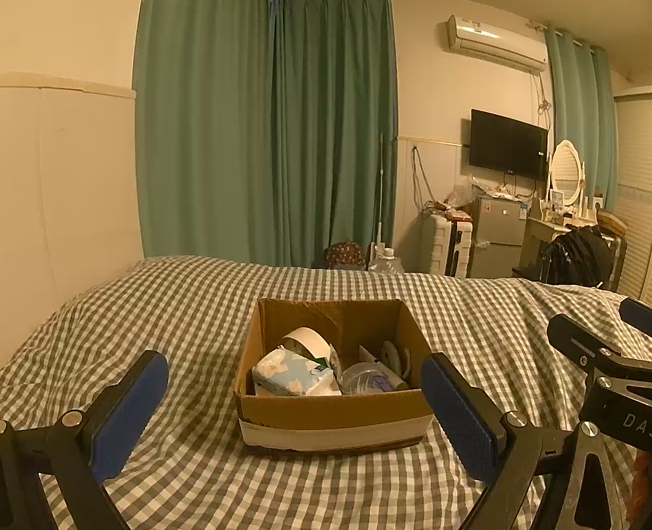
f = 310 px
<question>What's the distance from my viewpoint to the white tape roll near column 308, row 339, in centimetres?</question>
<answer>37.9</answer>
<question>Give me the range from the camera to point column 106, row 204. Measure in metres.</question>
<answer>0.575</answer>
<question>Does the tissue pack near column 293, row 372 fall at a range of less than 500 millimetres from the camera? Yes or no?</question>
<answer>yes</answer>
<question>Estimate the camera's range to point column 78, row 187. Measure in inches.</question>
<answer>18.8</answer>
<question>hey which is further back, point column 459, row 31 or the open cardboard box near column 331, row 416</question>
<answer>point column 459, row 31</answer>
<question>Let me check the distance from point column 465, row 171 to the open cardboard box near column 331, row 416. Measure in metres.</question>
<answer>2.213</answer>
